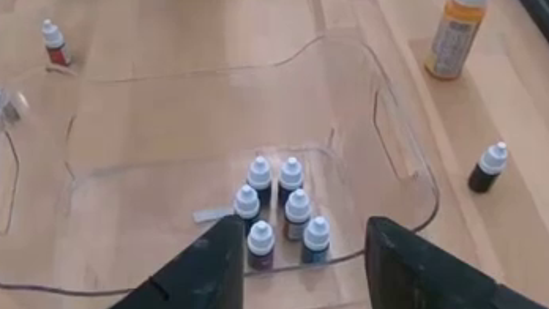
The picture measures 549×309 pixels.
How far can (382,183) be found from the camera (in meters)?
0.42

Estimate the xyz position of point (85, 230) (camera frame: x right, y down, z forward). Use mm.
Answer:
(-144, 58, 384)

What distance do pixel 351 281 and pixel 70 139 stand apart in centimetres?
26.8

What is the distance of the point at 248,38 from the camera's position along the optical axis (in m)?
0.54

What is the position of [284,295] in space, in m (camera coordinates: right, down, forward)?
(0.007, 0.099, 0.355)

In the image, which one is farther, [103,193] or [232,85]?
[232,85]

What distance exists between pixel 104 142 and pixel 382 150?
0.24 meters

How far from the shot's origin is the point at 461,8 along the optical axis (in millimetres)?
454

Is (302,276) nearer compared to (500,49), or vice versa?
(302,276)

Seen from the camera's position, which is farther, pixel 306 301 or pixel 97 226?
pixel 97 226

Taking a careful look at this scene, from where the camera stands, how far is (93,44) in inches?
20.87

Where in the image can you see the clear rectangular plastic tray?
(384, 144)

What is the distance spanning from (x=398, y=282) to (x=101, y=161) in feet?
1.25

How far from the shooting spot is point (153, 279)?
0.08 metres

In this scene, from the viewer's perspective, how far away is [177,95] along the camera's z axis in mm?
485

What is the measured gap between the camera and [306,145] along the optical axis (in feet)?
1.47

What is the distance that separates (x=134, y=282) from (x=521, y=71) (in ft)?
1.38

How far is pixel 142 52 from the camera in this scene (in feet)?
1.72
